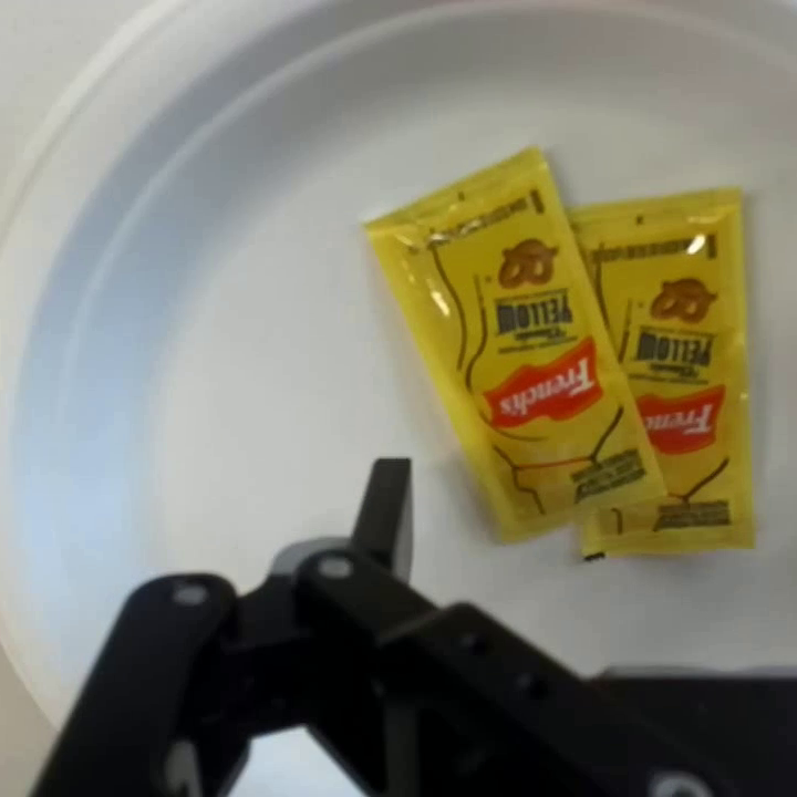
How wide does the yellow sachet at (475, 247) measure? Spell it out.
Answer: four centimetres
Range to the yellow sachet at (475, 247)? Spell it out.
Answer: sixteen centimetres
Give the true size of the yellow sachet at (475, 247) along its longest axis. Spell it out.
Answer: seven centimetres
